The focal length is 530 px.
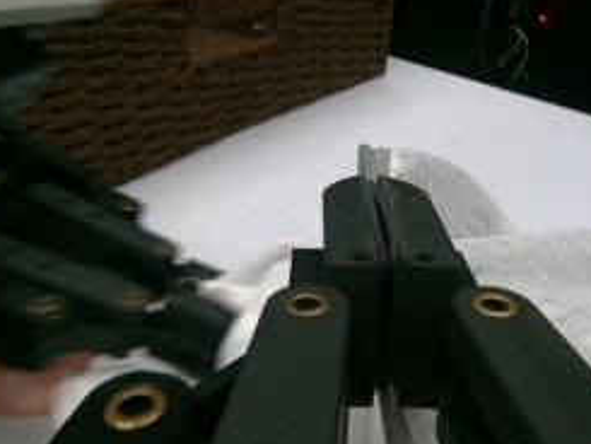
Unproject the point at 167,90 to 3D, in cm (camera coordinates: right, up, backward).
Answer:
(-8.7, 9.1, -36.2)

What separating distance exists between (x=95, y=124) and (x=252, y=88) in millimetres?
127

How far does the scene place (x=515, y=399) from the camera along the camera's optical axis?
55 millimetres

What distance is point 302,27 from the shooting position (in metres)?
0.419

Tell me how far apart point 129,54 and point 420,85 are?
28.0 cm

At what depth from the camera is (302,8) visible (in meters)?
0.410

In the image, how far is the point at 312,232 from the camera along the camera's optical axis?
1.053 ft

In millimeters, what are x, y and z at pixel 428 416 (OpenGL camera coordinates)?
(21, -31, -84)

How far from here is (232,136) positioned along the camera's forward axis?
422 mm

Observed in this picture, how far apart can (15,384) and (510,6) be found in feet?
6.339

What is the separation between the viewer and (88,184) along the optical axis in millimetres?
173

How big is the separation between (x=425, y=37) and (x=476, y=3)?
176 millimetres

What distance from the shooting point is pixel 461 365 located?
69mm

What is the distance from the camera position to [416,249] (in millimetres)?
83

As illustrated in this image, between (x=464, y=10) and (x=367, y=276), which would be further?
(x=464, y=10)

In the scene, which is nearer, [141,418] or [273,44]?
[141,418]

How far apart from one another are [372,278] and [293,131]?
357 mm

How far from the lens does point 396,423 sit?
0.084 metres

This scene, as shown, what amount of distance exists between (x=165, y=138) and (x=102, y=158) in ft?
0.155

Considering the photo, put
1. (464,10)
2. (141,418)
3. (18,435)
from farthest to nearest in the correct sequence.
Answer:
(464,10), (18,435), (141,418)

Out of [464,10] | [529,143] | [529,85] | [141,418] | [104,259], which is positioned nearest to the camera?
[141,418]

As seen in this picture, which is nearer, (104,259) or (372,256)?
(372,256)

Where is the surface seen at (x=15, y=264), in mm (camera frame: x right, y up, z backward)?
(-69, -10, -134)
